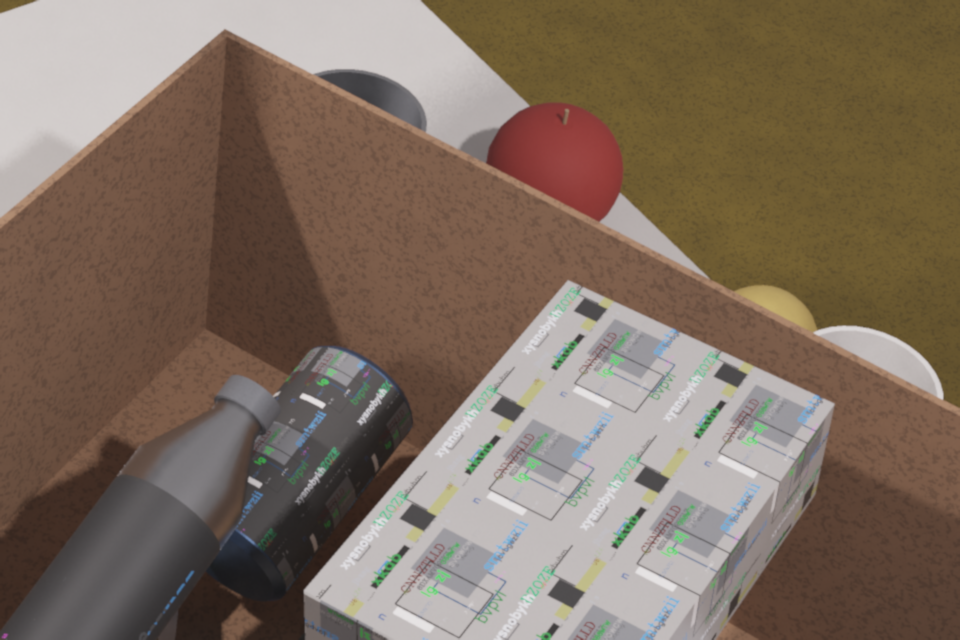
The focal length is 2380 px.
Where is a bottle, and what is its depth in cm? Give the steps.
Location: (152, 528)
Edge pixels: (104, 492), (206, 569)
Size in pixels = sqrt((206 - 104)^2 + (569 - 492)^2) = 128 px
Actual size ≈ 5.9 cm
Depth = focal length * actual size / size in pixels = 2380 * 5.9 / 128 = 109.7 cm
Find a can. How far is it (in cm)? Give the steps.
Location: (311, 468)
Edge pixels: (215, 579), (377, 366)
Size in pixels = sqrt((377 - 215)^2 + (579 - 366)^2) = 268 px
Actual size ≈ 13.4 cm
Depth = focal length * actual size / size in pixels = 2380 * 13.4 / 268 = 119.0 cm
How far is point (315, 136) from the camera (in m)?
1.209
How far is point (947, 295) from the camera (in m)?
2.728
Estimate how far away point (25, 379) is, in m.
1.184
